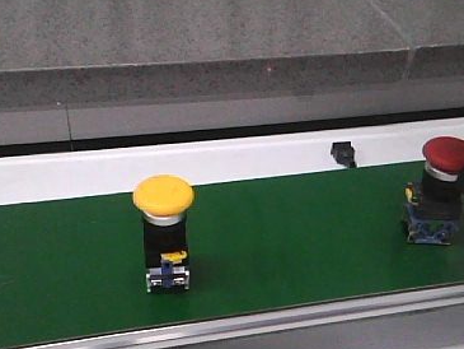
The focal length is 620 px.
The yellow button at 162,195: how wide?
3.6 centimetres
Quick one: depth of the red button at 446,154?
42.6 centimetres
Guess how far the yellow button at 162,195 is from the lens.
37.6 centimetres
